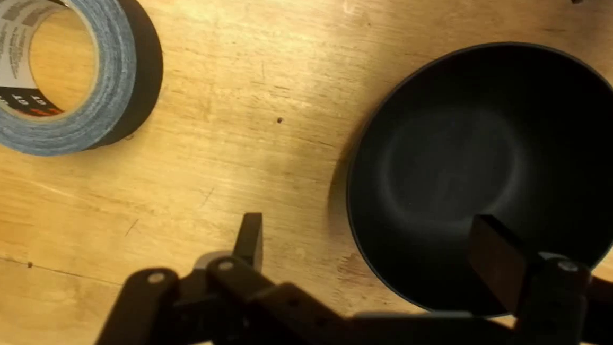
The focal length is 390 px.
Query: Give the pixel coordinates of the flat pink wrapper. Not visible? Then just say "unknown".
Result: unknown
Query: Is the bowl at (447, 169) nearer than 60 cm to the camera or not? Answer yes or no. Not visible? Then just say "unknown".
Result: yes
